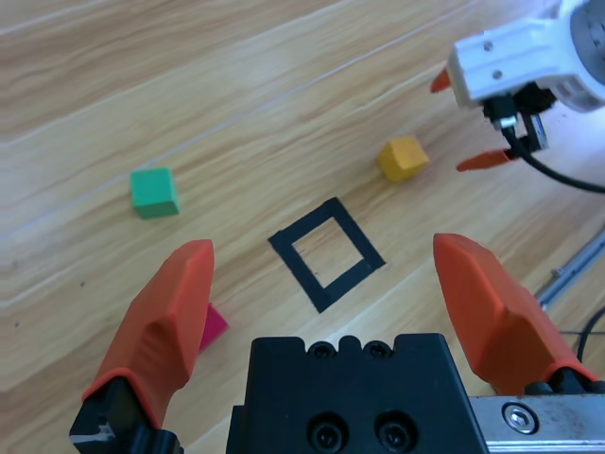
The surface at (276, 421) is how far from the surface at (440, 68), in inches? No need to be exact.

24 inches

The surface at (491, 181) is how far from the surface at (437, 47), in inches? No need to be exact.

9 inches

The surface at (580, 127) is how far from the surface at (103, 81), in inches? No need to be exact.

27 inches

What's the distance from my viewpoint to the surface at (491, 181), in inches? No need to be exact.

20 inches

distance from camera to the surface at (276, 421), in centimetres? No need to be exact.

6 centimetres

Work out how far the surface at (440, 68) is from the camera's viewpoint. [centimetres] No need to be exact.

56 centimetres

